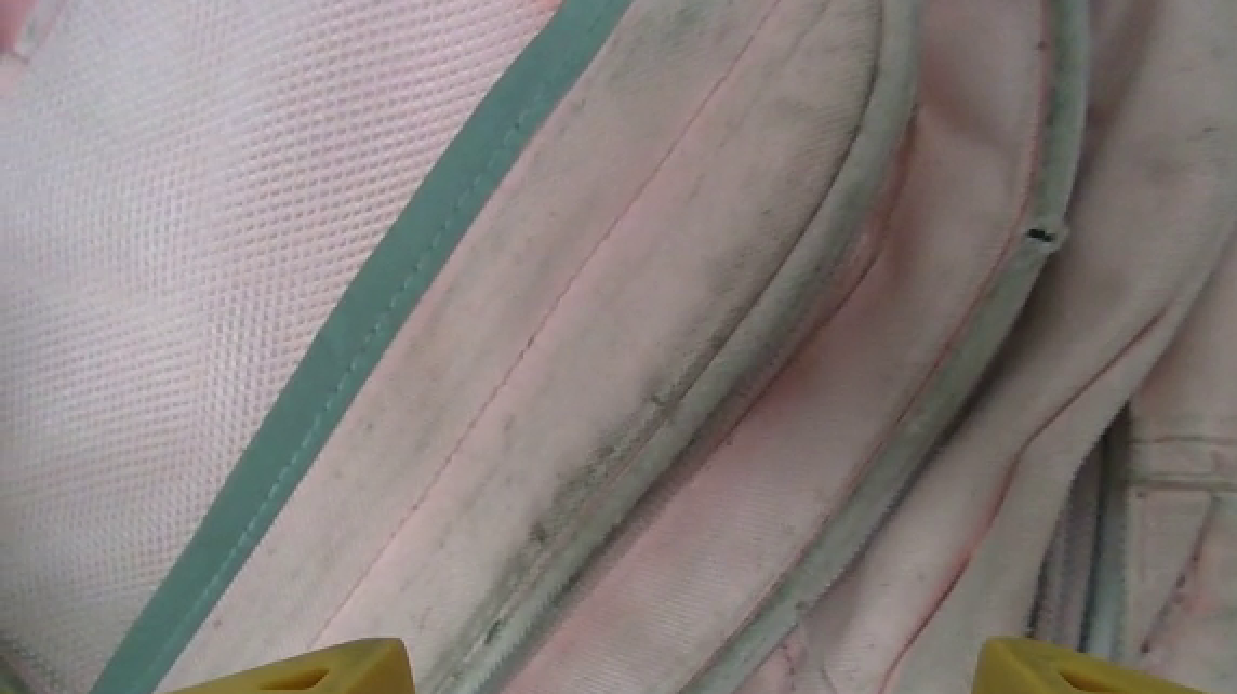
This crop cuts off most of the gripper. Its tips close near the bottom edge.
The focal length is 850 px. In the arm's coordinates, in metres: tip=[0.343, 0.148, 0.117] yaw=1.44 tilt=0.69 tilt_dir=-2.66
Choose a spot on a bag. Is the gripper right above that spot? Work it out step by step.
Bag: at (853, 305)
Where the gripper would land: (820, 605)
Offset right in the picture ~ 0.008 m
Offset up in the picture ~ 0.046 m
Picture right, in the arm's axes = (cos(yaw), sin(yaw)) = (cos(1.44), sin(1.44)) = (0.130, 0.991)
Picture up, in the arm's axes = (-sin(yaw), cos(yaw)) = (-0.991, 0.130)
Move = offset right * picture right + offset up * picture up = 0.008 * (0.130, 0.991) + 0.046 * (-0.991, 0.130) = (-0.045, 0.014) m
Goal = tip + move = (0.343, 0.148) + (-0.045, 0.014) = (0.298, 0.162) m
Length of the move = sqrt((-0.045)**2 + 0.014**2) = 0.047 m
Lined up (within 0.02 m)? 0.047 >= 0.02, so no
